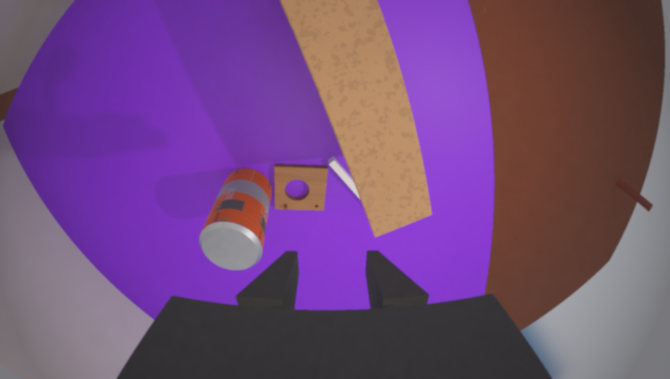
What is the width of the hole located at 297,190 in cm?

3.3 cm

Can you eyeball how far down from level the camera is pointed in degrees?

59 deg

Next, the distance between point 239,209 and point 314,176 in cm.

11.7 cm

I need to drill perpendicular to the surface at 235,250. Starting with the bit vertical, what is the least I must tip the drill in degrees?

0 deg

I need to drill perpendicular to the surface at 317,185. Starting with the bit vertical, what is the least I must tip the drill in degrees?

0 deg

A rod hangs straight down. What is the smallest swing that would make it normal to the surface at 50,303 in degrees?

90 deg

